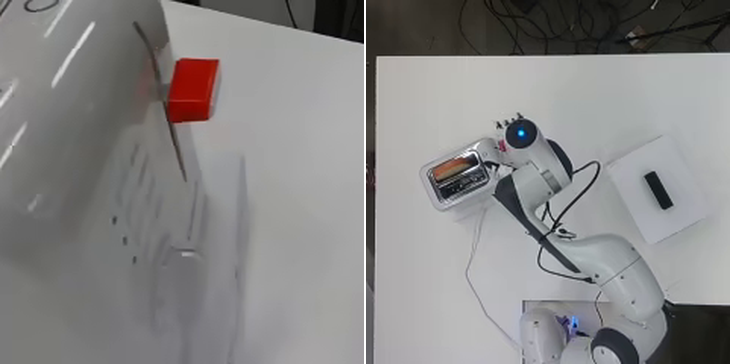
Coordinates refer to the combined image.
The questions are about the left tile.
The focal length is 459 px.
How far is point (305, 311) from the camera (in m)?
0.348
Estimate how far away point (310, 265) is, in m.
0.371
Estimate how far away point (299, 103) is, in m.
0.493
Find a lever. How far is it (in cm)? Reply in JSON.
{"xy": [192, 90], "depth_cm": 20.5}
